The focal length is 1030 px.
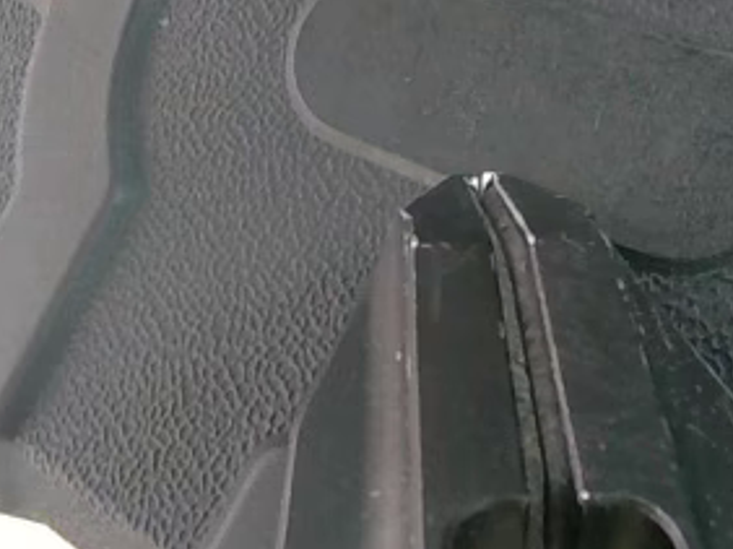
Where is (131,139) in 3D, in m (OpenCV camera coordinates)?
(-0.031, -0.018, 0.137)

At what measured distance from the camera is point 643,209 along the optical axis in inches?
4.11

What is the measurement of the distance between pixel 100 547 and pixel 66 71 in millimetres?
65

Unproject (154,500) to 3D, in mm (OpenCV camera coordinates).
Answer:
(-25, 26, 126)

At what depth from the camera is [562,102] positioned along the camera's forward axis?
11.1cm

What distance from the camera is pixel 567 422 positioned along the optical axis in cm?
6.4

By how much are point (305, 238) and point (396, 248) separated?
0.045 metres

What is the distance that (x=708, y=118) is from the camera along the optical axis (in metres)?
0.104

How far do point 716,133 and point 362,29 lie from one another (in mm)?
46

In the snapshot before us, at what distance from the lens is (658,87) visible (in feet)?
0.350

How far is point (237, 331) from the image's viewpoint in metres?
0.125

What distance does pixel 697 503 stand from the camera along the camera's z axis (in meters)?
0.061

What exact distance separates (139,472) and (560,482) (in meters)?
0.077

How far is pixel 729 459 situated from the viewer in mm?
65

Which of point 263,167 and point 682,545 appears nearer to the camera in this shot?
point 682,545

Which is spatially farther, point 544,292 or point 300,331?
point 300,331

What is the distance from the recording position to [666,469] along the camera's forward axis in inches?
2.45

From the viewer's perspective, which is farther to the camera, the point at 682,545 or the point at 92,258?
the point at 92,258

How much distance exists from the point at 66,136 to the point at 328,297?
0.049 m

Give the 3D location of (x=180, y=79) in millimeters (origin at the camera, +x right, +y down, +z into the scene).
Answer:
(-25, -26, 136)
